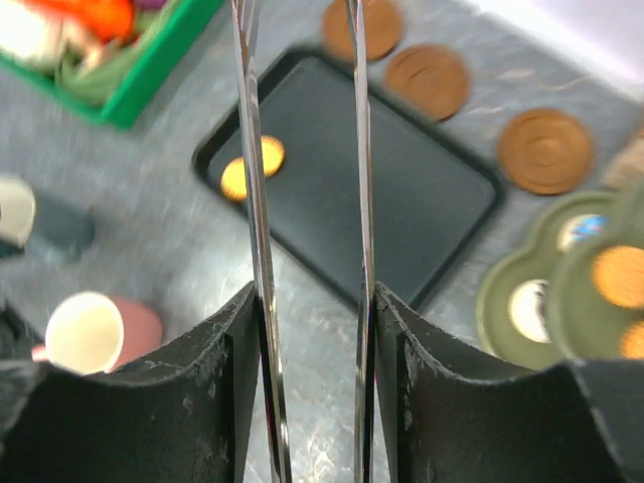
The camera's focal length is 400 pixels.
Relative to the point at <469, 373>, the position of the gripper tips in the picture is higher.
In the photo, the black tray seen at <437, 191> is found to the right of the gripper.
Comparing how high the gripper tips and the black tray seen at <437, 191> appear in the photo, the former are lower.
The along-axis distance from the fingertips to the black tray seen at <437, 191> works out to 27.2 cm.
